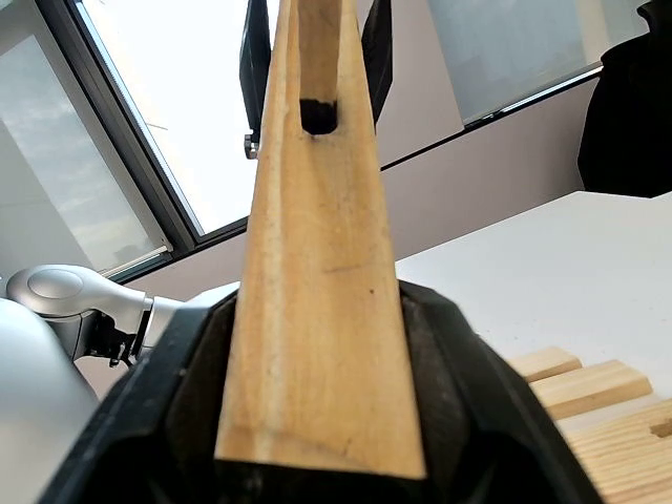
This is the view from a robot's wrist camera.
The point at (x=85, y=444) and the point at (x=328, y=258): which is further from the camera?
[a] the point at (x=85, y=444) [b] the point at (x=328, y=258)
b
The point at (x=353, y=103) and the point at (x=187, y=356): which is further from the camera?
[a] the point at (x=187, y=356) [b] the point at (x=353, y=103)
b
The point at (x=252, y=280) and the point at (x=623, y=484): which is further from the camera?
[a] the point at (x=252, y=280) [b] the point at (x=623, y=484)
b
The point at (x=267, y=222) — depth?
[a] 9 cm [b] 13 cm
a
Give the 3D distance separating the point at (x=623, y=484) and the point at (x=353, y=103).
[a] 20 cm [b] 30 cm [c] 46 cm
b
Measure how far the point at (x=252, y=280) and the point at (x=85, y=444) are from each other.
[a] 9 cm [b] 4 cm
b
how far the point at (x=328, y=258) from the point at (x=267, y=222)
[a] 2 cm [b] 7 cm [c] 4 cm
a
